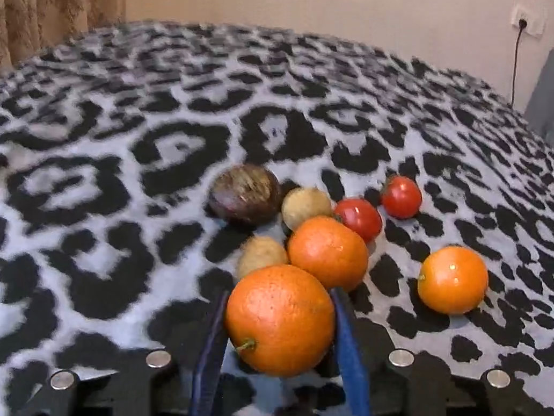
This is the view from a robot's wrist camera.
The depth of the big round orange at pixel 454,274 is 15cm.
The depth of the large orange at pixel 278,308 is 10cm.
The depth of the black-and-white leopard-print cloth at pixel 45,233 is 15cm.
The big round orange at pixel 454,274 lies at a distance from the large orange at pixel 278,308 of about 10cm.
